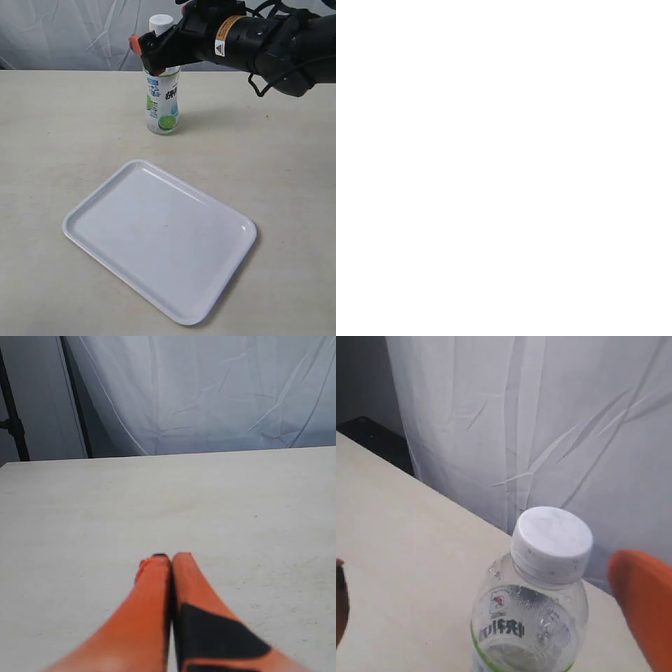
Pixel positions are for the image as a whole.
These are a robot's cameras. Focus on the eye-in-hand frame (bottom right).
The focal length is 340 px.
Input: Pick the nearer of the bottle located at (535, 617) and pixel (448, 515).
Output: The bottle located at (535, 617).
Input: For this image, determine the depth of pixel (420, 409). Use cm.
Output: 61.8 cm.
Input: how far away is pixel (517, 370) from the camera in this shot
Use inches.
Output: 17.9 in.
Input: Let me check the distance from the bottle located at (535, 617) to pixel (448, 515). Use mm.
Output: 353 mm.
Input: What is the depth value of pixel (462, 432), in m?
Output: 0.568 m.
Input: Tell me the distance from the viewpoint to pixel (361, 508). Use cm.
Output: 50.9 cm.
